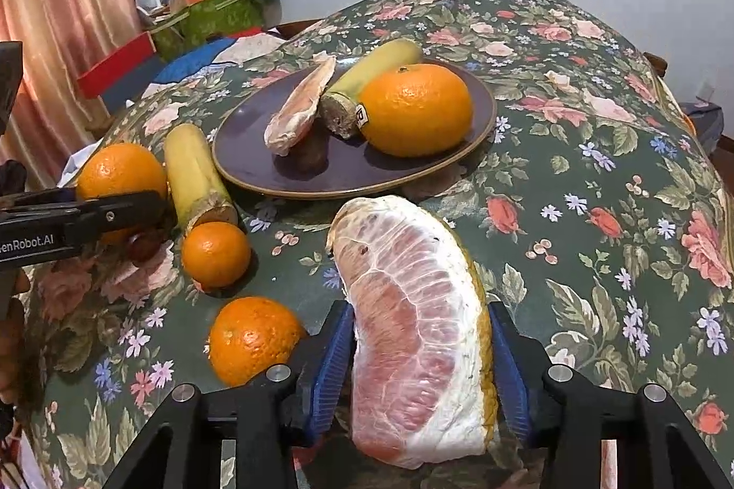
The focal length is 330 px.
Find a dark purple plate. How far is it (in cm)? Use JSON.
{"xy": [325, 166], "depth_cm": 18.3}
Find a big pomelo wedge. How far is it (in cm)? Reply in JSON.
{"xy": [423, 395], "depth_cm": 8.9}
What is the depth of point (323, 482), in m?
0.083
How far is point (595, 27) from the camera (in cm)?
40.7
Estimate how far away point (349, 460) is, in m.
0.088
